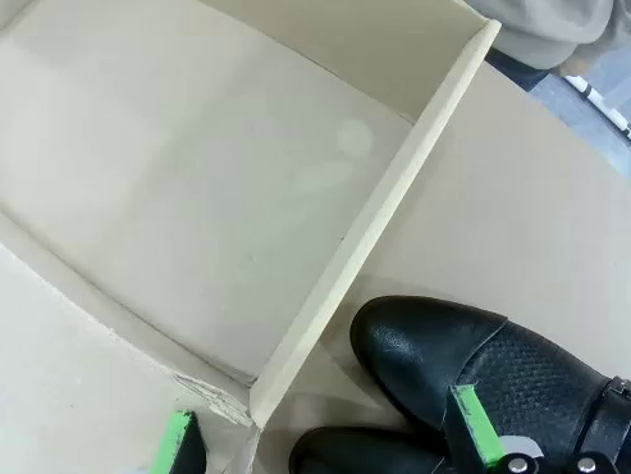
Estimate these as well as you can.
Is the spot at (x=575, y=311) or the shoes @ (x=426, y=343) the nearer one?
shoes @ (x=426, y=343)
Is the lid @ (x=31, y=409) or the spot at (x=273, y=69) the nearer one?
lid @ (x=31, y=409)
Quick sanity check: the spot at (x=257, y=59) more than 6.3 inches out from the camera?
Yes.
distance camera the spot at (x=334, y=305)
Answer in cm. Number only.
15.5
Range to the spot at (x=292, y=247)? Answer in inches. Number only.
11.1
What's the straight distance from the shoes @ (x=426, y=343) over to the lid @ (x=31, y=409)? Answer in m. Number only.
0.240
